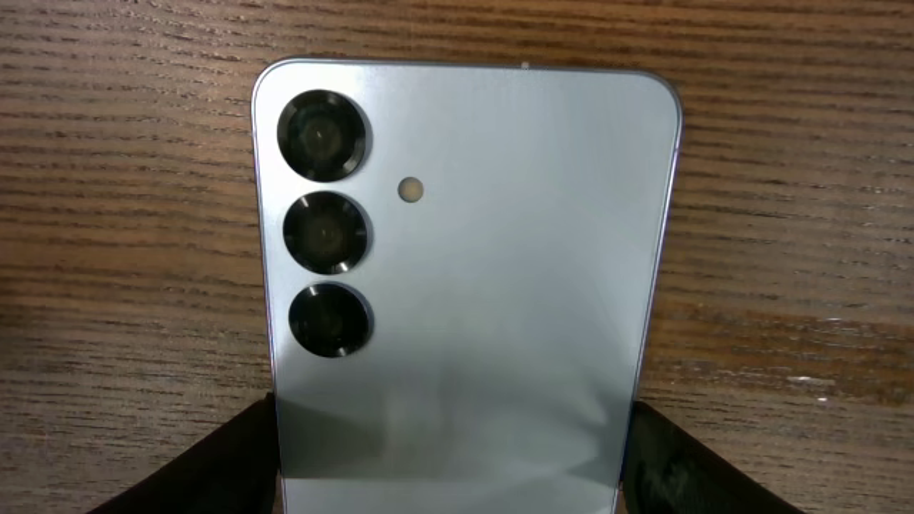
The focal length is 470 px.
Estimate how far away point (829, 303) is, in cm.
8.9
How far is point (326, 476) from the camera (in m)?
0.09
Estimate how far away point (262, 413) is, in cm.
8.7
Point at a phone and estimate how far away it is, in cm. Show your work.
Location: (471, 257)
Edges: (266, 286), (653, 286)
Apparent span = 653 - 266 = 387 px
Actual span ≈ 7.0 cm
Distance from the camera = focal length × actual span / apparent span = 470 × 7.0 / 387 = 8.5 cm
